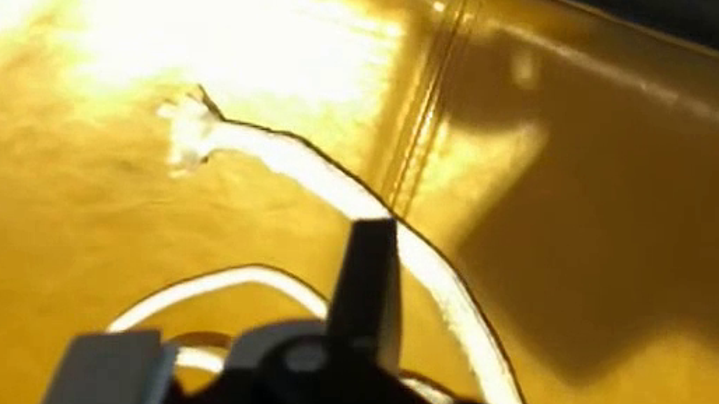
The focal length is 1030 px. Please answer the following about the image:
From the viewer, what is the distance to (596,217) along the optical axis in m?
0.406

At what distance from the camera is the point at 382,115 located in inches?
16.60

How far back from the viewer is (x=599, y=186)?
405mm

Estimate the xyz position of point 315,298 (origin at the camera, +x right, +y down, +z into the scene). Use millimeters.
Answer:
(-17, 40, 435)

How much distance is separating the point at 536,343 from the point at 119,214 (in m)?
0.181

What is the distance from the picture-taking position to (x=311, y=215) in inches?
17.01

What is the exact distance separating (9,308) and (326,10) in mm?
184

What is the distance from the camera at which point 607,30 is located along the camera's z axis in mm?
414

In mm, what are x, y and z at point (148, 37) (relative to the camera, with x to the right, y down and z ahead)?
(-85, -68, 433)

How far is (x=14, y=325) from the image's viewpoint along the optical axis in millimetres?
459

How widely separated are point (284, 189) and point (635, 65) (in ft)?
0.502

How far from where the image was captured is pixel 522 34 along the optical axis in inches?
16.15

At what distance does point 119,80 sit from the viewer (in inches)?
17.19

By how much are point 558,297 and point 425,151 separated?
0.080m

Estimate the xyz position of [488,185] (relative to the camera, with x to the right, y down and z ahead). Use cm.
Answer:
(5.3, -0.7, 41.5)

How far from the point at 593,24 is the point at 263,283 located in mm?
175

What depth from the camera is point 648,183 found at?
40.0 centimetres

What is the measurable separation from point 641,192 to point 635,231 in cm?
1.6
